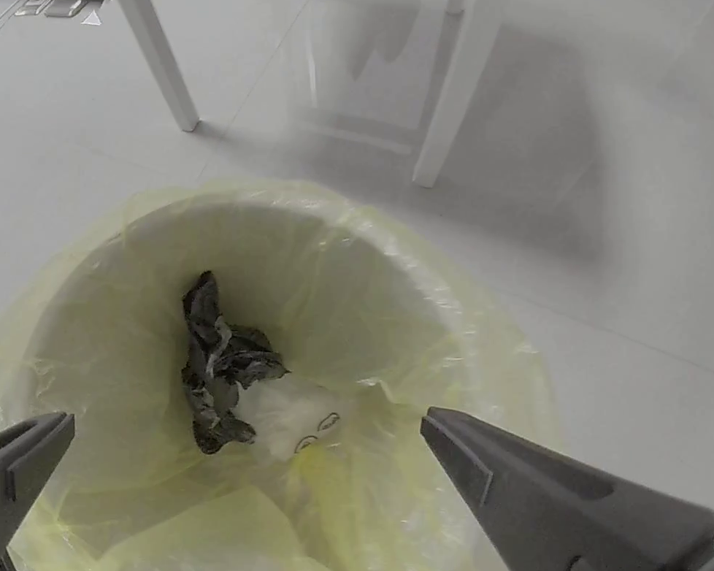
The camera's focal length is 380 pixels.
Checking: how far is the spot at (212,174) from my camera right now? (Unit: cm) It's about 45.0 cm away.
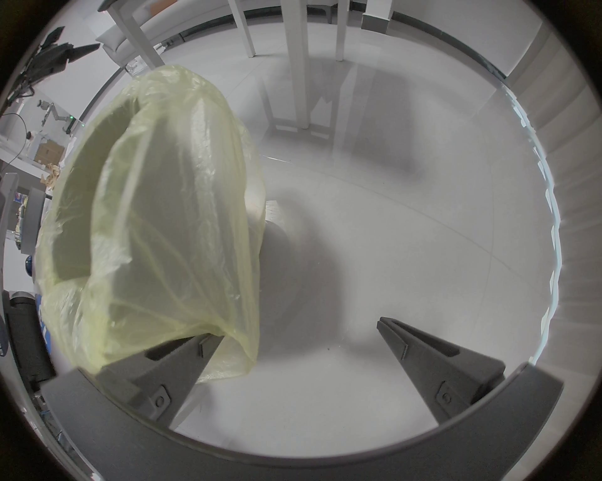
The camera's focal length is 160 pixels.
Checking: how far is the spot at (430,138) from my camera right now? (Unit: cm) It's about 28.7 cm away.
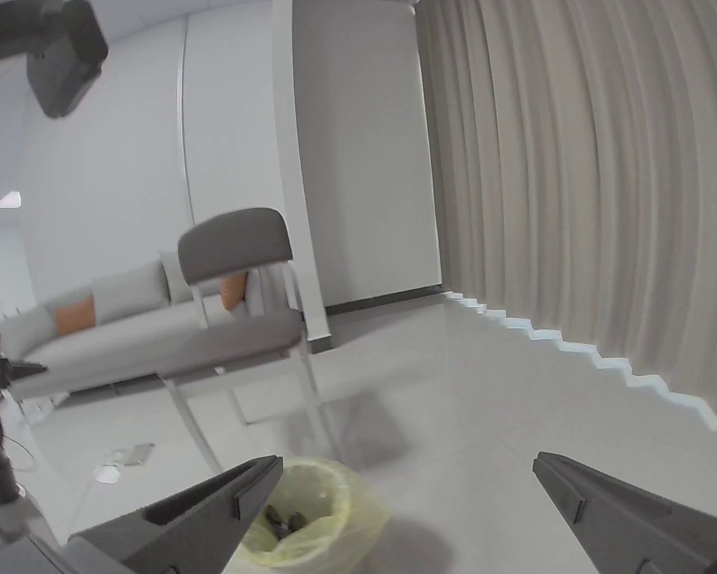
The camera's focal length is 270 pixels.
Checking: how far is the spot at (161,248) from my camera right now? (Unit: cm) It's about 205.2 cm away.
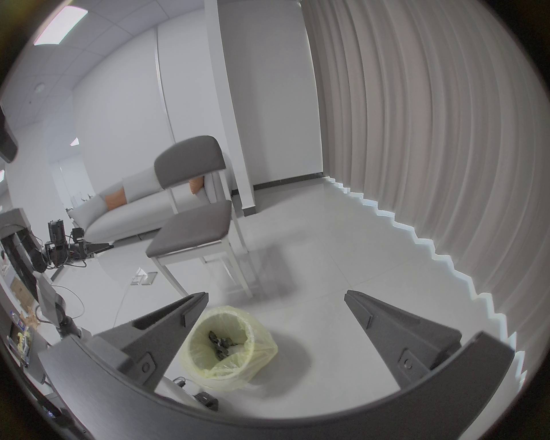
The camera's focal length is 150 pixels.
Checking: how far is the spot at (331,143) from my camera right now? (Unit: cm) It's about 171.7 cm away.
